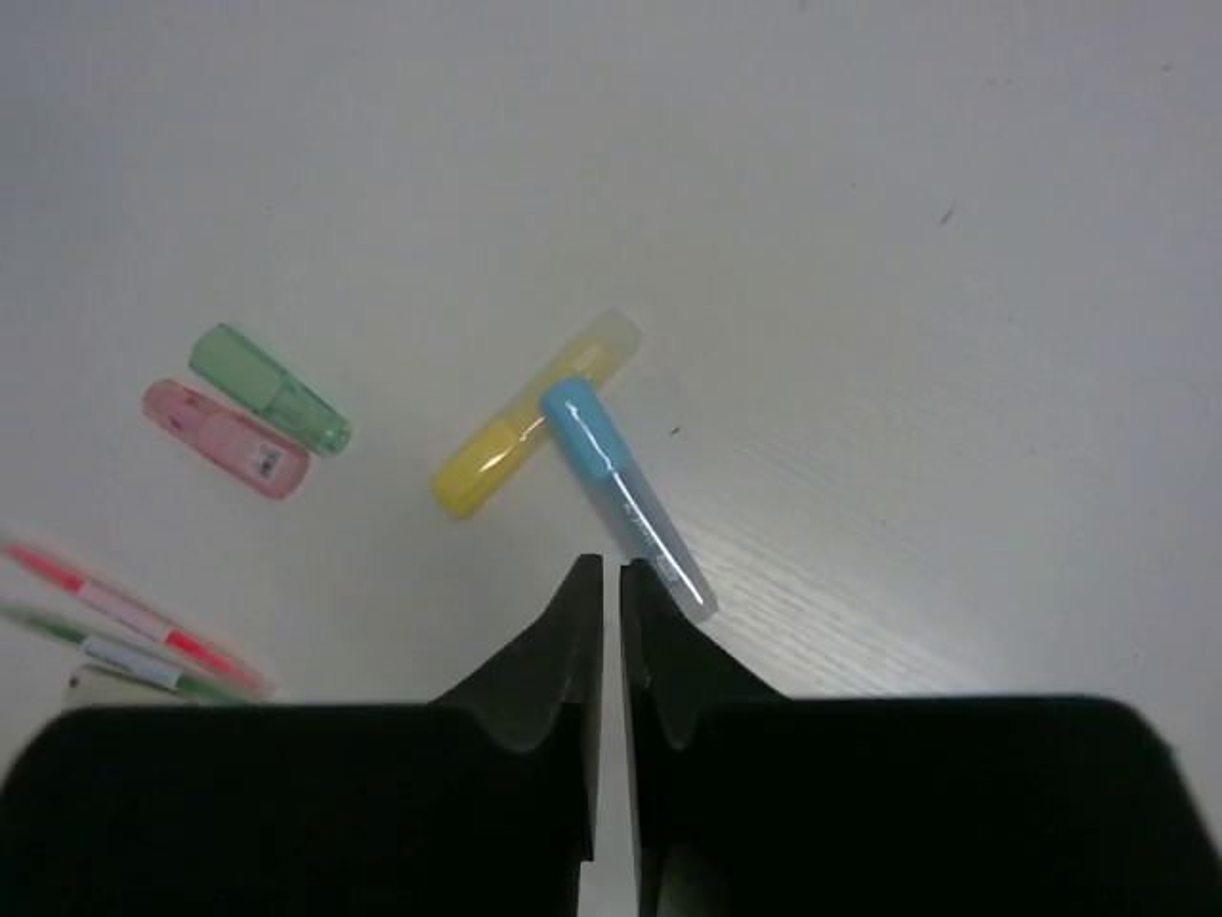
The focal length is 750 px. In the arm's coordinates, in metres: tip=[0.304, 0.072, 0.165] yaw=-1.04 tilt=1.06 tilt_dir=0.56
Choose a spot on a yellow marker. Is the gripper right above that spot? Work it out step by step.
Yellow marker: at (506, 440)
Where the gripper would land: (641, 603)
Gap right in the image ~ -0.059 m
Gap up in the image ~ 0.072 m
Image right, in the arm's axes = (cos(yaw), sin(yaw)) = (cos(-1.04), sin(-1.04)) = (0.506, -0.862)
Image up, in the arm's axes = (-sin(yaw), cos(yaw)) = (0.862, 0.506)
Move = gap right * image right + gap up * image up = -0.059 * (0.506, -0.862) + 0.072 * (0.862, 0.506) = (0.032, 0.087) m
Target = tip + move = (0.304, 0.072) + (0.032, 0.087) = (0.336, 0.159) m
Distance to move = sqrt(0.032**2 + 0.087**2) = 0.093 m
Lined up (within 0.02 m)? 0.093 >= 0.02, so no
